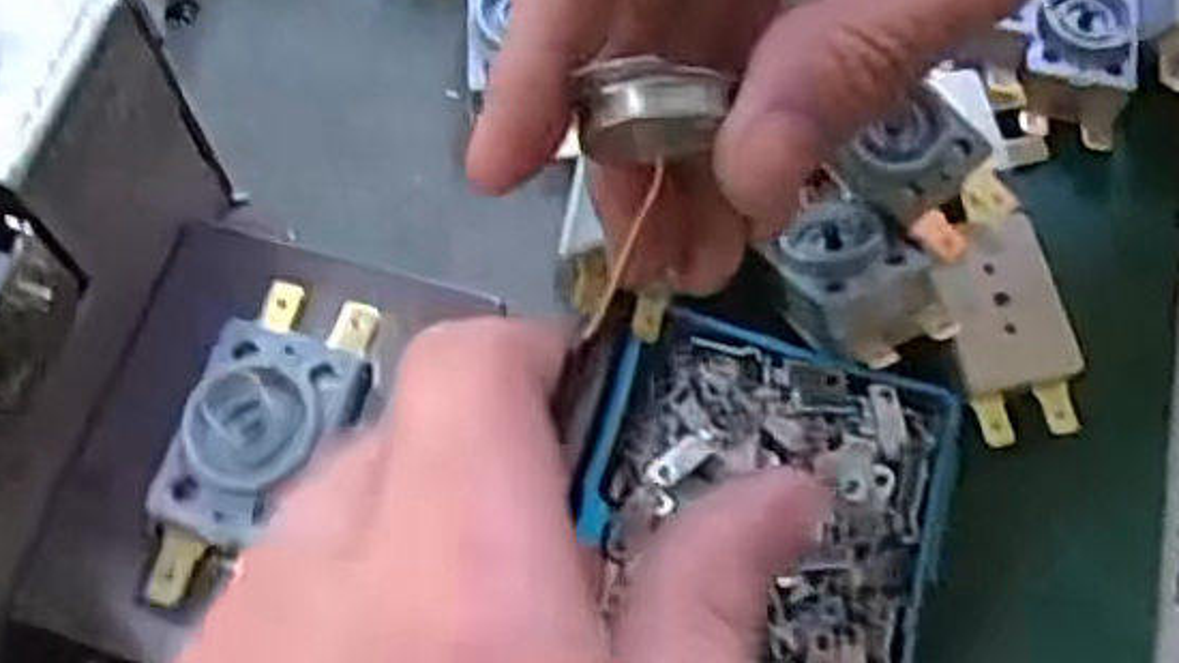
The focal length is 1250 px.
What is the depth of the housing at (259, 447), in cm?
22.3
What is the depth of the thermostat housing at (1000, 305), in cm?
27.6
